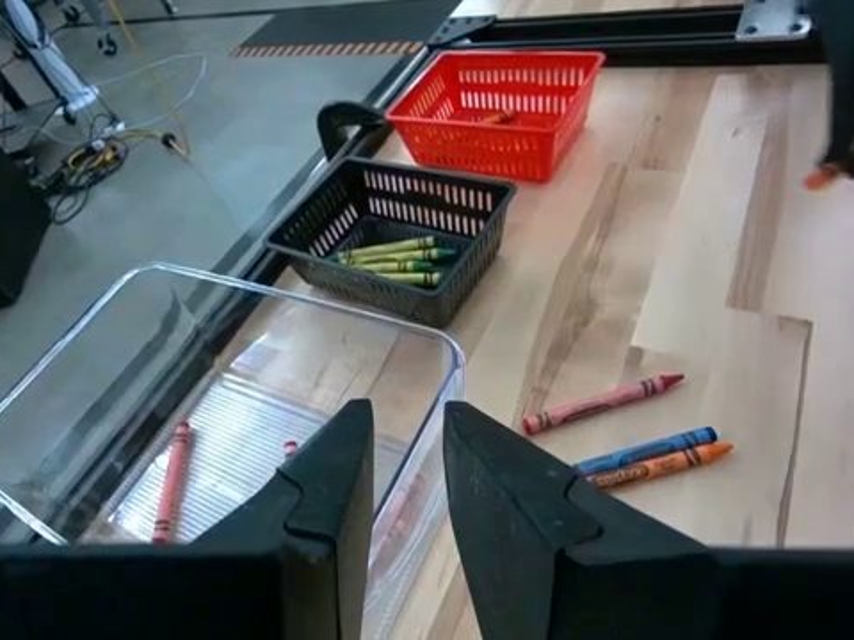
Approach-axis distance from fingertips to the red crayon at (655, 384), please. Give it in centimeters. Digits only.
19.3
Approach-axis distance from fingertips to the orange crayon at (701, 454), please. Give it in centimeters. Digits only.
15.2
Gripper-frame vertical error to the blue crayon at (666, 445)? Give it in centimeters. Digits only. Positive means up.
-10.4
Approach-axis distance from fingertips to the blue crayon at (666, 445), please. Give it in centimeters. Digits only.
16.0
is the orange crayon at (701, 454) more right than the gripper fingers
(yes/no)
Yes
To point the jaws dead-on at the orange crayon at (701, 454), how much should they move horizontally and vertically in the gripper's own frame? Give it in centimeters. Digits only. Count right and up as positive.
[16.3, -10.4]
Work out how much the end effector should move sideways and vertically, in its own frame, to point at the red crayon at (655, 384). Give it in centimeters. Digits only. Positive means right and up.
[15.5, -8.5]
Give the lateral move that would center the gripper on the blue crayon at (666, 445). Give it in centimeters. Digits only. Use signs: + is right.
14.8
